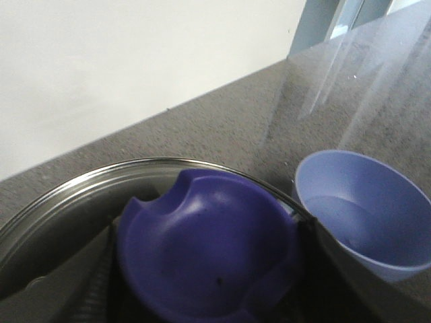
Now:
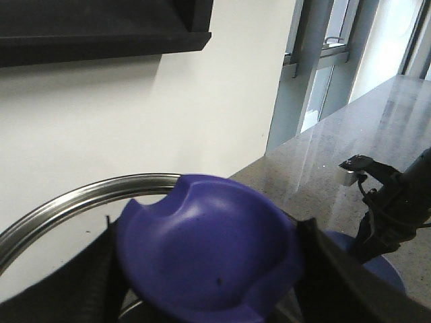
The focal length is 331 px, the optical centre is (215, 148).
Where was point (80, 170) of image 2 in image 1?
[49, 24]
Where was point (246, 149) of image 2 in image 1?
[267, 46]
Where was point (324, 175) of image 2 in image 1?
[354, 87]
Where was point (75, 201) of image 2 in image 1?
moved
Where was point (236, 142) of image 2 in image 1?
[257, 33]
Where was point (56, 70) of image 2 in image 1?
out of view
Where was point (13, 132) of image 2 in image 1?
out of view
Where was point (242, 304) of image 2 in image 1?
on the gripper
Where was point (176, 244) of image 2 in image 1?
moved
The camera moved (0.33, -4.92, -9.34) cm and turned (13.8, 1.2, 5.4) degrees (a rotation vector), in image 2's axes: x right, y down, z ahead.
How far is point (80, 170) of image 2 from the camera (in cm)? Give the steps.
Match in image 1: (49, 24)
Lens distortion: small
Without the rotation = (49, 24) rotated by (-13.8, -1.2, -5.4) degrees = (42, 123)
Parallax in y = 123 − 170 = -47 px
Pixels from centre = 123 − 148 = -25 px
Depth = (focal length × move down − pixels from centre × move ahead) ÷ parallax = (331 × (-4.92) − (-25) × (-9.34)) ÷ (-47) = (-1628.52 − 233.5) ÷ (-47) = -1862.02 ÷ (-47) = 39.6 cm
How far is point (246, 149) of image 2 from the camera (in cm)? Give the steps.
Match in image 1: (267, 46)
Lens distortion: small
Without the rotation = (267, 46) rotated by (-13.8, -1.2, -5.4) degrees = (252, 125)
Parallax in y = 125 − 149 = -24 px
Pixels from centre = 125 − 148 = -23 px
Depth = (focal length × move down − pixels from centre × move ahead) ÷ parallax = (331 × (-4.92) − (-23) × (-9.34)) ÷ (-24) = (-1628.52 − 214.82) ÷ (-24) = -1843.34 ÷ (-24) = 76.8 cm
